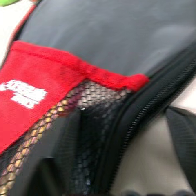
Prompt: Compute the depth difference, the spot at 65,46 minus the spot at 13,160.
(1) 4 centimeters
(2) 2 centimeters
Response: (1)

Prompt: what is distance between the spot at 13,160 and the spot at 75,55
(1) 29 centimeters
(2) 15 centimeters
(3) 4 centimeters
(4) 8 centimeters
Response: (4)

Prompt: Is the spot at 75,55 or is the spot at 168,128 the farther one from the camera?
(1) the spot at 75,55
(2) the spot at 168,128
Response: (1)

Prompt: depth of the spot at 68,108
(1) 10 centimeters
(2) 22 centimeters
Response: (1)

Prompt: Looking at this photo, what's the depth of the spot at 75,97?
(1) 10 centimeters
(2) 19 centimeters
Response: (1)

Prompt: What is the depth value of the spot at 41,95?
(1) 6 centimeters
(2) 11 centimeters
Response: (2)

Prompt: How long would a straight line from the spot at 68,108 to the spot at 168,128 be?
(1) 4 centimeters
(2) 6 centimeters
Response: (2)

